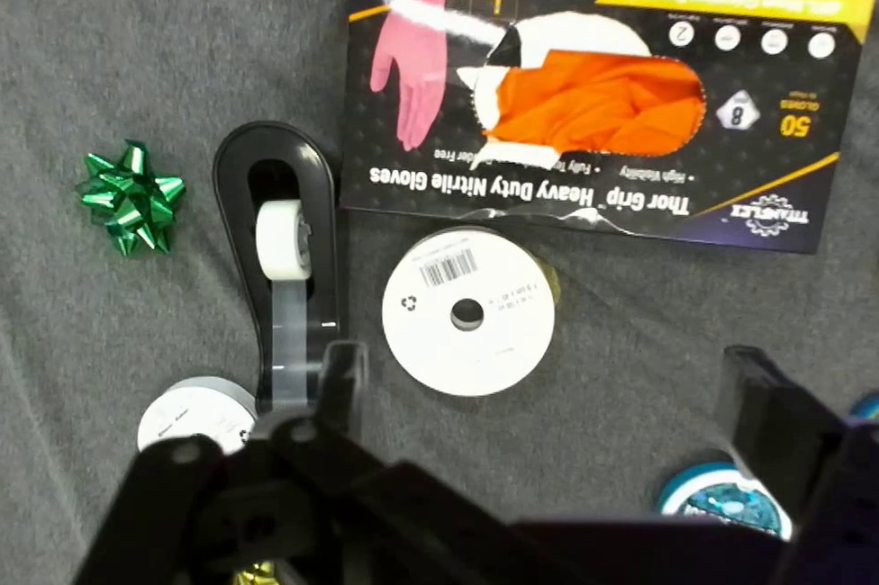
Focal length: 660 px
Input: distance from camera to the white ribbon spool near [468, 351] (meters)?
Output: 0.392
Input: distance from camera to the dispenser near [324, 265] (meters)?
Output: 0.353
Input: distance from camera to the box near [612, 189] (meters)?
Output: 0.323
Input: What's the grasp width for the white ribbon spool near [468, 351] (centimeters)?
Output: 10.2
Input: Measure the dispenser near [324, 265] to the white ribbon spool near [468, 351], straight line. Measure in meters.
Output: 0.101
